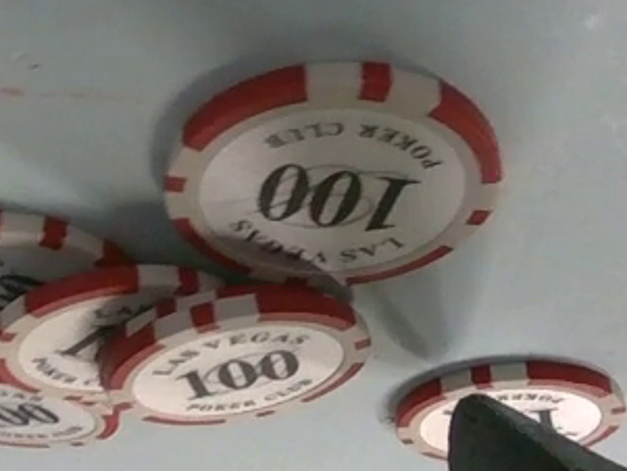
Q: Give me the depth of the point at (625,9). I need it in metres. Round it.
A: Depth: 0.09 metres.
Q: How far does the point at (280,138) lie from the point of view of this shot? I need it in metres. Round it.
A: 0.10 metres.
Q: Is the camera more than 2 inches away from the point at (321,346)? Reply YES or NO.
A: YES.
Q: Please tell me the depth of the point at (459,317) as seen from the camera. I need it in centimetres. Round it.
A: Roughly 14 centimetres from the viewpoint.
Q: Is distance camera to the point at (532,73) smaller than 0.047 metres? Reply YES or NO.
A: NO.
